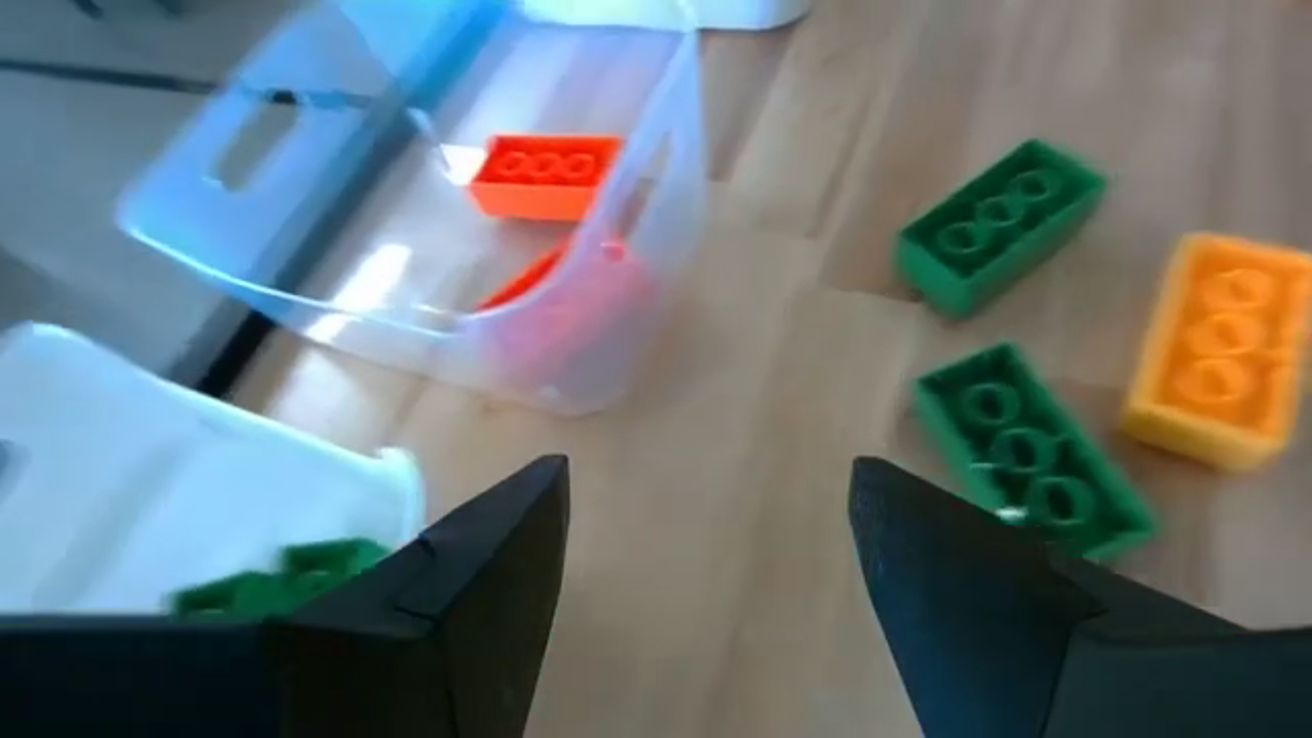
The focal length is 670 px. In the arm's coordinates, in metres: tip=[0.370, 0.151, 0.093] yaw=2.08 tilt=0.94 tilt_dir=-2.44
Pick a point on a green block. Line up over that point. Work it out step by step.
Green block: pixel (1009, 218)
Where the gripper would land: (789, 623)
Gap right in the image ≈ 0.090 m
Gap up in the image ≈ 0.123 m
Image right, in the arm's axes = (cos(yaw), sin(yaw)) = (cos(2.08), sin(2.08)) = (-0.487, 0.873)
Image up, in the arm's axes = (-sin(yaw), cos(yaw)) = (-0.873, -0.487)
Move = gap right × image right + gap up × image up = 0.090 × (-0.487, 0.873) + 0.123 × (-0.873, -0.487) = (-0.151, 0.019) m
Target = tip + move = (0.370, 0.151) + (-0.151, 0.019) = (0.219, 0.170) m
Distance to move = √((-0.151)² + 0.019²) = 0.152 m
Lined up before the move (within 0.02 m)? 0.152 ≥ 0.02, so no
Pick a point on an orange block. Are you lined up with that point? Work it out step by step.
Orange block: pixel (1214, 392)
Where the gripper would land: (789, 623)
Gap right in the image ≈ 0.123 m
Gap up in the image ≈ 0.048 m
Image right, in the arm's axes = (cos(yaw), sin(yaw)) = (cos(2.08), sin(2.08)) = (-0.487, 0.873)
Image up, in the arm's axes = (-sin(yaw), cos(yaw)) = (-0.873, -0.487)
Move = gap right × image right + gap up × image up = 0.123 × (-0.487, 0.873) + 0.048 × (-0.873, -0.487) = (-0.102, 0.084) m
Target = tip + move = (0.370, 0.151) + (-0.102, 0.084) = (0.268, 0.235) m
Distance to move = √((-0.102)² + 0.084²) = 0.132 m
Lined up (within 0.02 m)? 0.132 ≥ 0.02, so no
